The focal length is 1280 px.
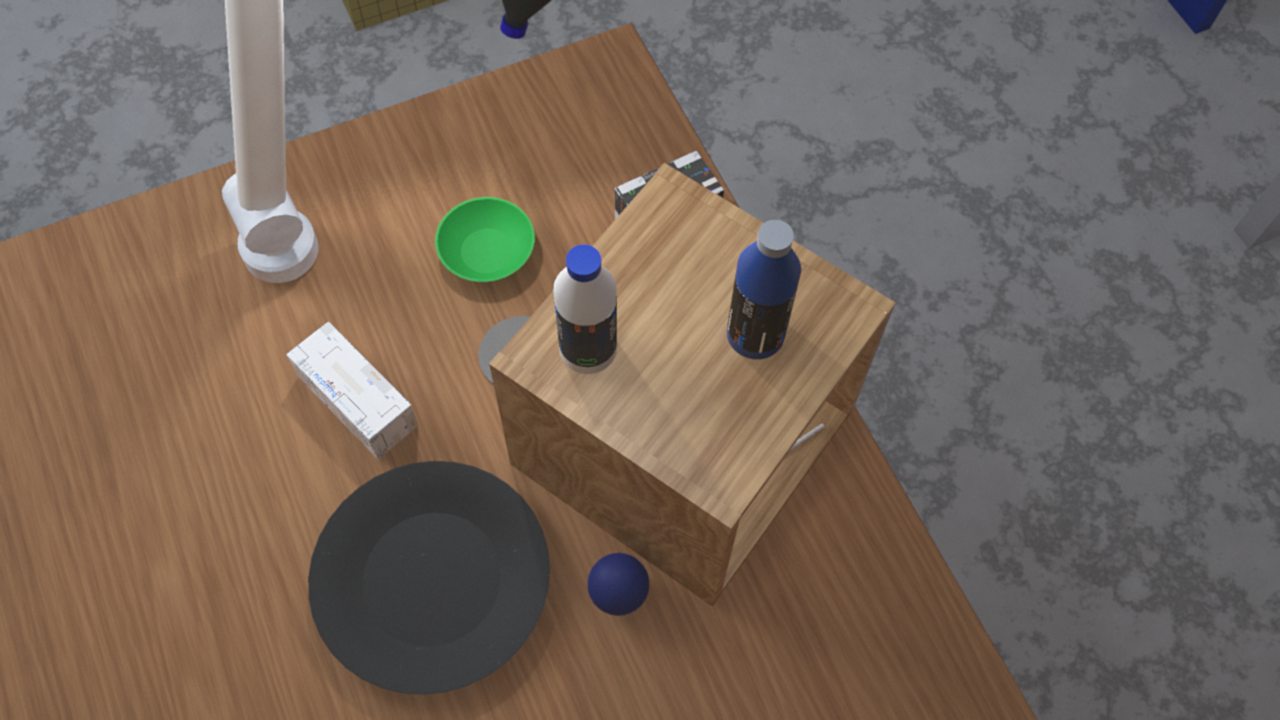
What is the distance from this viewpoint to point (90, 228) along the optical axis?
1592 millimetres

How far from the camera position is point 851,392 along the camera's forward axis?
142.7 centimetres

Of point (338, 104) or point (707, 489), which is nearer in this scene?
point (707, 489)

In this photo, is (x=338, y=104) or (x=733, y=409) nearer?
(x=733, y=409)

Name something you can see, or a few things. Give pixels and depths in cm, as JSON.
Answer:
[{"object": "plate", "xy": [428, 577], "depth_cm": 139.5}, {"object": "bowl", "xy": [484, 239], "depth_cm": 158.8}]

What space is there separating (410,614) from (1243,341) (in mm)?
1806

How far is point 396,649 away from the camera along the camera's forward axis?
4.451 ft

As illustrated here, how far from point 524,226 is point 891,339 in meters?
1.08

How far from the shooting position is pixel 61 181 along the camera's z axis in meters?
2.59

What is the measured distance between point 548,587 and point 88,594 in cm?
50.1

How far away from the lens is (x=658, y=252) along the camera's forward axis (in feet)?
4.21

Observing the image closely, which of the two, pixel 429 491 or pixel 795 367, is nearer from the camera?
pixel 795 367

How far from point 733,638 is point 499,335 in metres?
0.45

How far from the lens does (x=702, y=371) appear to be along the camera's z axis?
1225mm

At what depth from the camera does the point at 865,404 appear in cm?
239.1

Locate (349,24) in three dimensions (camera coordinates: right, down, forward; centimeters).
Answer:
(-63.3, -73.1, 278.0)

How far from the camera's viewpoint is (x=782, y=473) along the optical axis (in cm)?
144.2

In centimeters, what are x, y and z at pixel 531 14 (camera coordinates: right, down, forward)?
(-11.9, -38.0, 140.4)
